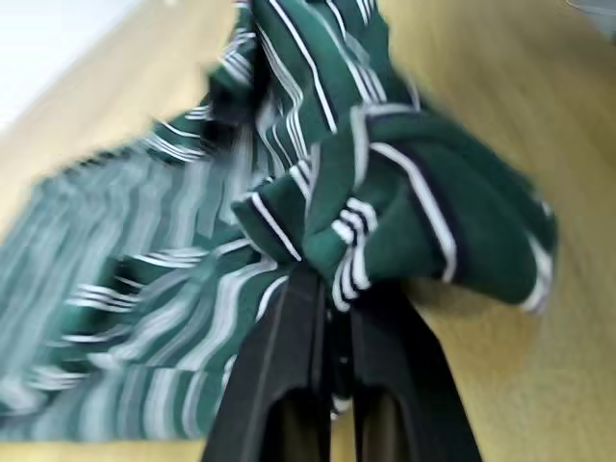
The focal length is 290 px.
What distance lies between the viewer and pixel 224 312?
0.132 metres

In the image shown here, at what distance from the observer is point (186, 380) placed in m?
0.121

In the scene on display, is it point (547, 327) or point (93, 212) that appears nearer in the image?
point (547, 327)

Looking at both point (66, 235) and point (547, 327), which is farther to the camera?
point (66, 235)

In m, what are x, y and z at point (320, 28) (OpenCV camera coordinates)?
(0.002, -0.106, 0.141)

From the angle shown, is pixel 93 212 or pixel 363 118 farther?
pixel 93 212

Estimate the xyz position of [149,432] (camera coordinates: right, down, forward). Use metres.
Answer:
(-0.068, 0.076, 0.119)

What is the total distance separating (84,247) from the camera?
0.225 meters

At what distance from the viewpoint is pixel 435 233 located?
61 millimetres

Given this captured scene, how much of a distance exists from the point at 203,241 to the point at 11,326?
0.533 ft

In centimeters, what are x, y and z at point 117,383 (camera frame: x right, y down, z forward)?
(-9.1, 6.3, 13.5)

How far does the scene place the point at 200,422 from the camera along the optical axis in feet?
0.376

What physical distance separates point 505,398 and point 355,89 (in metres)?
0.127

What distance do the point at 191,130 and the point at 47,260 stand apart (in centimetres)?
15.8

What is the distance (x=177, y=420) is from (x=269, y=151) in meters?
0.149

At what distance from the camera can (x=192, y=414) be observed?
0.380 ft

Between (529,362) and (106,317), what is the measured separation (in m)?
0.200

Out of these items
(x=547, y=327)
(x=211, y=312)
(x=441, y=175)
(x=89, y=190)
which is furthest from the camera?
(x=89, y=190)

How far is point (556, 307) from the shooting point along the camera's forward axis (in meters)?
0.092

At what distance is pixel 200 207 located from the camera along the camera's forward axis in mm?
193

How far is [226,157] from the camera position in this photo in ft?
0.698

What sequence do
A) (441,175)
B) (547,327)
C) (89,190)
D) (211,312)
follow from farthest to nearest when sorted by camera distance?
(89,190) > (211,312) > (547,327) > (441,175)

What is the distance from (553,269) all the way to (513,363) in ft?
0.109
